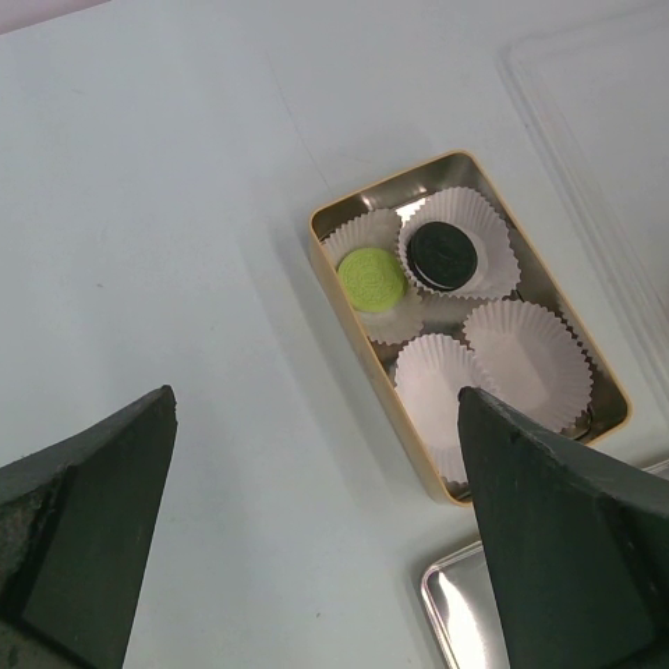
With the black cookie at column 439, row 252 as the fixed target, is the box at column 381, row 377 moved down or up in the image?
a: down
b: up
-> b
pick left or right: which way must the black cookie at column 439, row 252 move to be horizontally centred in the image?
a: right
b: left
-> b
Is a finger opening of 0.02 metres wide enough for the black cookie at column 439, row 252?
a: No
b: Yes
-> a
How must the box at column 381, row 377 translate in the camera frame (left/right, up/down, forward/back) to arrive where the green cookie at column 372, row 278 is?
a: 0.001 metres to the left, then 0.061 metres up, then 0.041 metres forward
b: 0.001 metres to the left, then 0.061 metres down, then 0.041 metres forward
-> a
